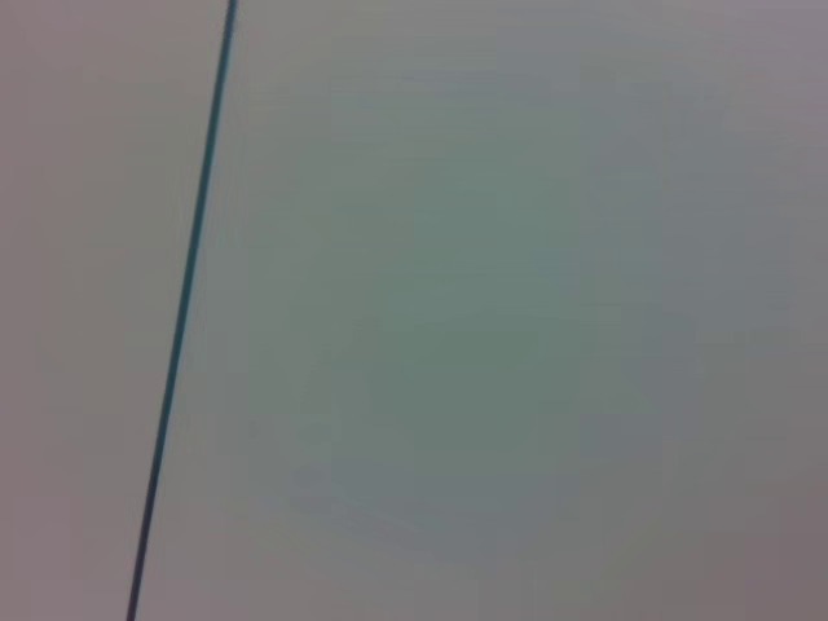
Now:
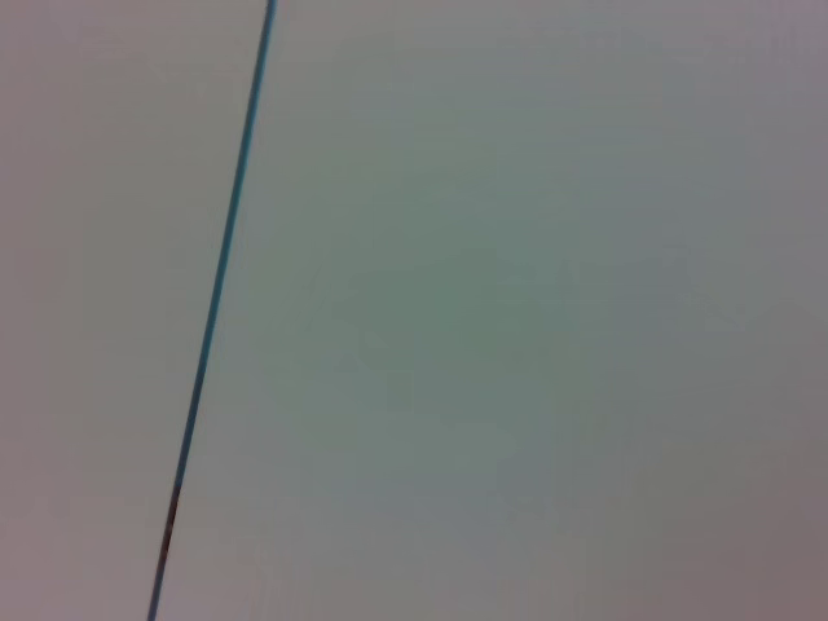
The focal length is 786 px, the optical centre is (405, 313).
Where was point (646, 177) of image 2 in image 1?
[590, 294]
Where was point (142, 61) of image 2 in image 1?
[76, 210]
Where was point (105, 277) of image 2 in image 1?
[42, 429]
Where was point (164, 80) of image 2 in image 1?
[100, 227]
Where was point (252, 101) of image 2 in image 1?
[191, 242]
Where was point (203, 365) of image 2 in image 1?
[148, 513]
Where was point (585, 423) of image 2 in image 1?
[548, 545]
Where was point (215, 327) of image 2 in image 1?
[159, 473]
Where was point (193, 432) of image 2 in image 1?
[139, 585]
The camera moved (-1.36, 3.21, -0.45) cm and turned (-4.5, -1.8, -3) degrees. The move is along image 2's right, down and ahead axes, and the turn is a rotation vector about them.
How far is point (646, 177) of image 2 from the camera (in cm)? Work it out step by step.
Match in image 1: (590, 294)
Lens distortion: small
With the camera's turn undone = (590, 294) rotated by (4.5, 1.8, 3) degrees = (620, 242)
Shift in y = 242 - 177 = 65 px
Pixels from centre = 242 - 313 = -71 px
Depth = (focal length * move down - pixels from centre * move ahead) / shift = (786 * 3.21 - (-71) * (-0.45)) / 65 = (2523.06 - 31.95) / 65 = 2491.11 / 65 = 38.3 cm
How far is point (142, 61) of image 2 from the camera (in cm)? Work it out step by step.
Match in image 1: (76, 210)
Lens distortion: small
With the camera's turn undone = (76, 210) rotated by (4.5, 1.8, 3) degrees = (108, 132)
Shift in y = 132 - 61 = 71 px
Pixels from centre = 132 - 313 = -181 px
Depth = (focal length * move down - pixels from centre * move ahead) / shift = (786 * 3.21 - (-181) * (-0.45)) / 71 = (2523.06 - 81.45) / 71 = 2441.61 / 71 = 34.4 cm
